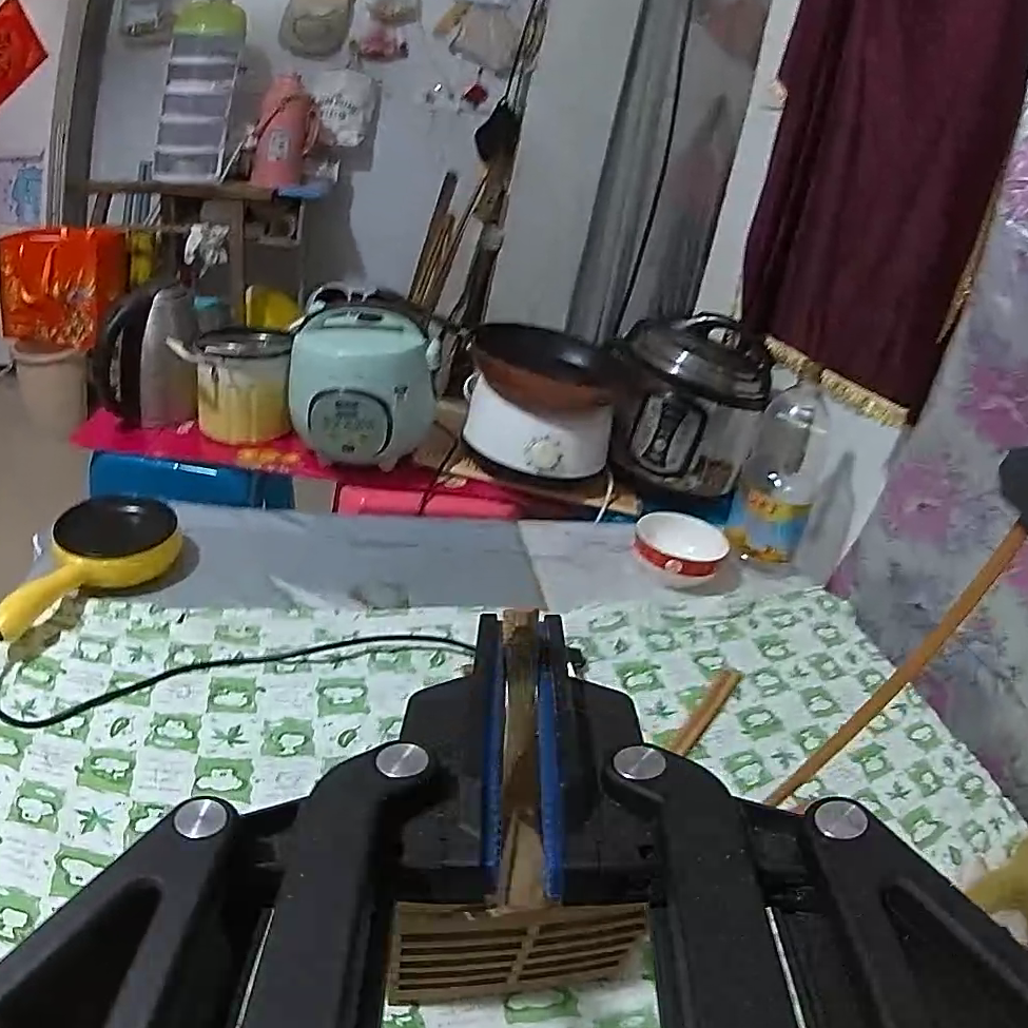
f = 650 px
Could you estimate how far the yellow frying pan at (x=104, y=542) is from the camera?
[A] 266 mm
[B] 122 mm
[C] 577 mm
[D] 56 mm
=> C
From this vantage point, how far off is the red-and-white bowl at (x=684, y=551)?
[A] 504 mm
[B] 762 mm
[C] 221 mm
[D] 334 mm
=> B
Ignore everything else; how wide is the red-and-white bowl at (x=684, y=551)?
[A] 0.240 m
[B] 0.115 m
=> B
